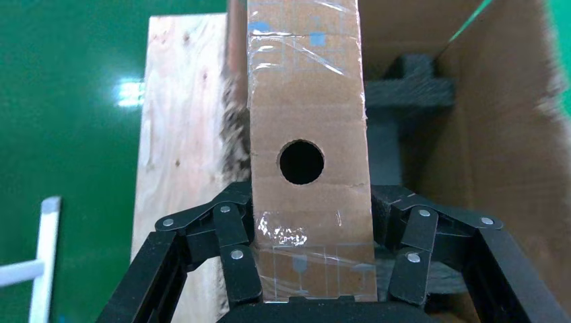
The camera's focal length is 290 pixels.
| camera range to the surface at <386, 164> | 50.0 cm. |
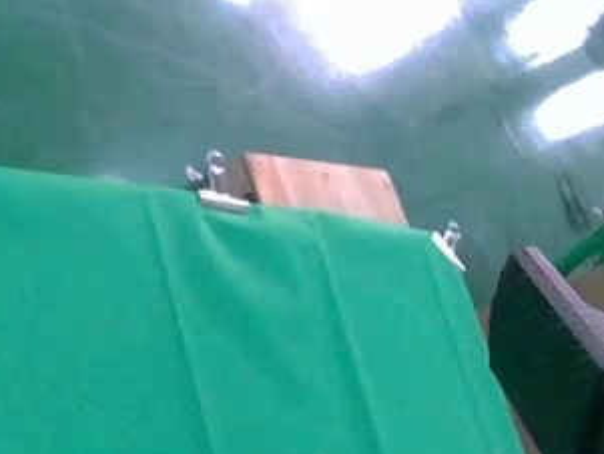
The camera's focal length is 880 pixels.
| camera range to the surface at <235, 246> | 90.0 cm. |
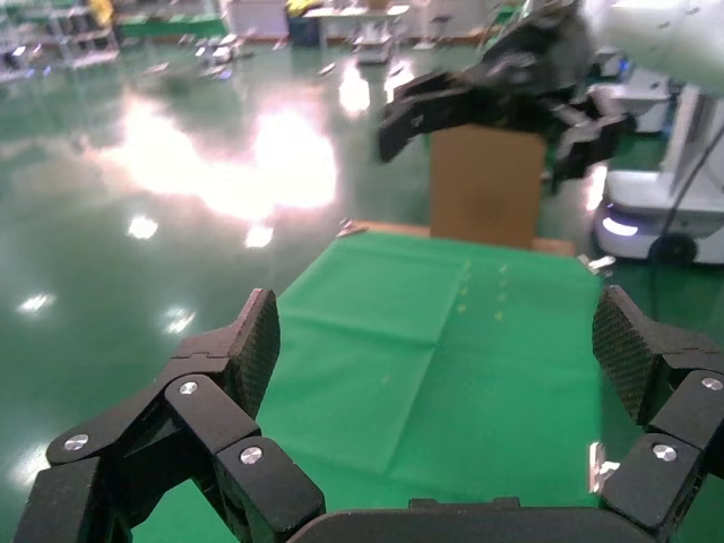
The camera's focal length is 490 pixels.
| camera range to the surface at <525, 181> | 181.1 cm. |
